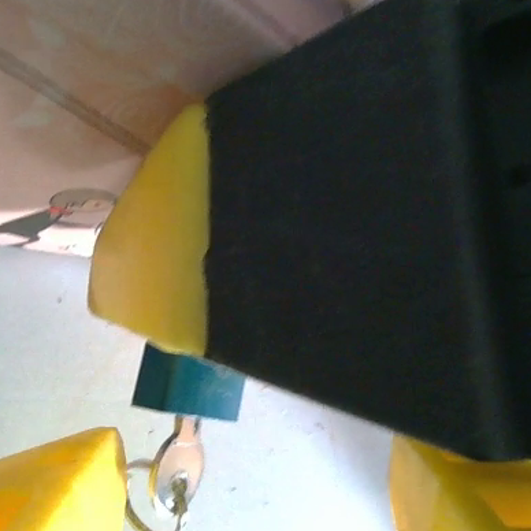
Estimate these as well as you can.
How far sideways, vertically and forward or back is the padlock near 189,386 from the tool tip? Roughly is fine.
left: 10 mm, up: 18 mm, back: 4 mm

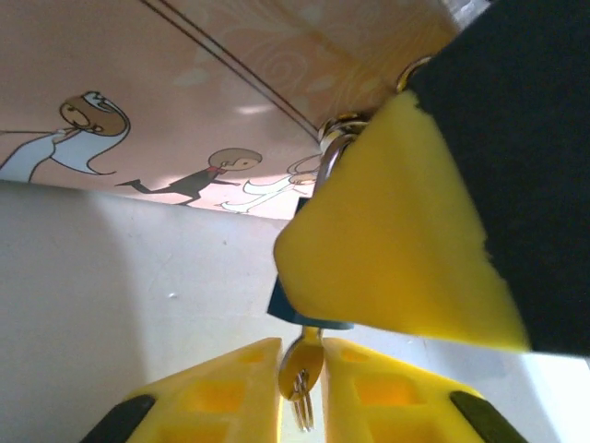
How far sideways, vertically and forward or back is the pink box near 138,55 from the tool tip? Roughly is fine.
left: 23 mm, up: 71 mm, back: 16 mm

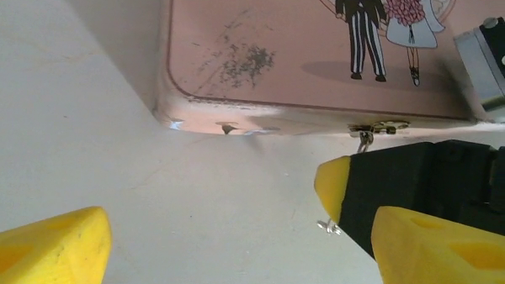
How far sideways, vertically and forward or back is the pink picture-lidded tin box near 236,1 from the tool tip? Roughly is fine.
left: 2 mm, up: 47 mm, forward: 93 mm

